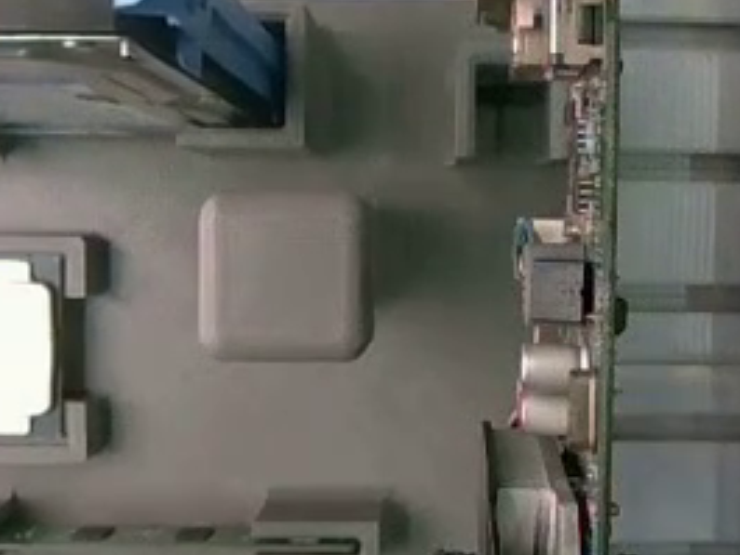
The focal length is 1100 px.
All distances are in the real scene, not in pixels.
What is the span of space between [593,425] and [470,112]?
158 mm

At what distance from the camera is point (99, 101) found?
9.69 inches

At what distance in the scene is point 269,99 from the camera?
288 millimetres

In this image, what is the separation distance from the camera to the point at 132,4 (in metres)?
0.17

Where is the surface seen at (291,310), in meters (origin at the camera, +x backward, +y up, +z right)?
(-0.189, -0.006, -0.013)

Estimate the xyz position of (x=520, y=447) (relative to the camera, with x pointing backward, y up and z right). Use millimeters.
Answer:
(-151, -24, 21)

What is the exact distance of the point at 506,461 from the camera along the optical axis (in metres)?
0.15

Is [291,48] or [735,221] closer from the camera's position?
[291,48]

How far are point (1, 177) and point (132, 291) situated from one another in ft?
0.17

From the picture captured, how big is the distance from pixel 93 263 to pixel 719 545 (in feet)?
0.68

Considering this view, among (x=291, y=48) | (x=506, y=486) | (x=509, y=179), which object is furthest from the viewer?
(x=509, y=179)

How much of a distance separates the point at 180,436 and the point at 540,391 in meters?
0.20

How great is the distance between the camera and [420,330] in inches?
12.99

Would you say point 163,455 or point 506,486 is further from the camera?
point 163,455

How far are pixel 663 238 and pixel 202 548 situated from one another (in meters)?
0.16

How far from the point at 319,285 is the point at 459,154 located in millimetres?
108

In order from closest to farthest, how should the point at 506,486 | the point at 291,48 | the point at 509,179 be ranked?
the point at 506,486
the point at 291,48
the point at 509,179

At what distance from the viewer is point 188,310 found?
0.33m

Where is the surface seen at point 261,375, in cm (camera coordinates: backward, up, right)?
(-33.4, -2.9, -3.2)

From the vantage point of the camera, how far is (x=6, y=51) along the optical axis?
187 millimetres

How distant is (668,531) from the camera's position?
332 millimetres

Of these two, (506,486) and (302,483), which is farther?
(302,483)

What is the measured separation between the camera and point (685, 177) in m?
0.33
